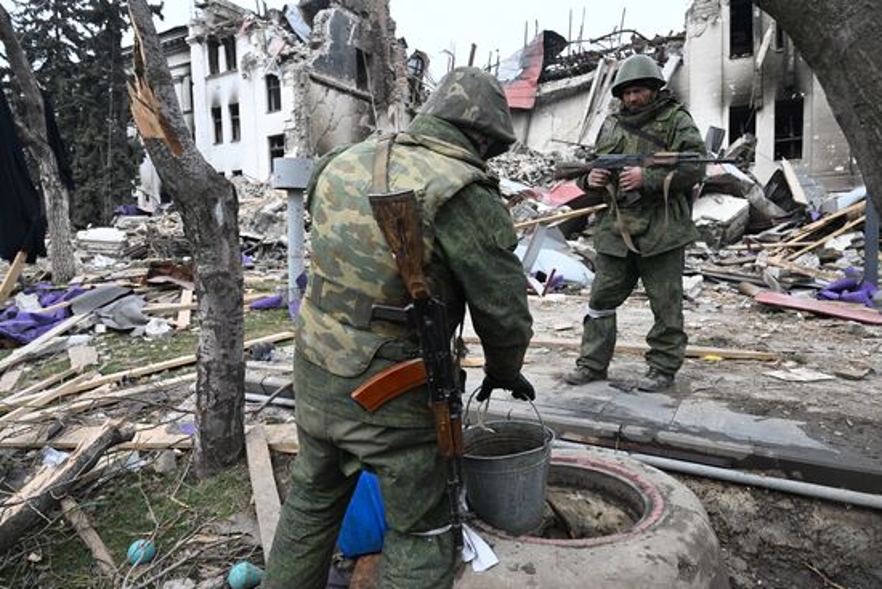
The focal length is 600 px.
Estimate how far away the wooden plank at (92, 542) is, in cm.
279.3
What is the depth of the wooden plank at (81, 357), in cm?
575.0
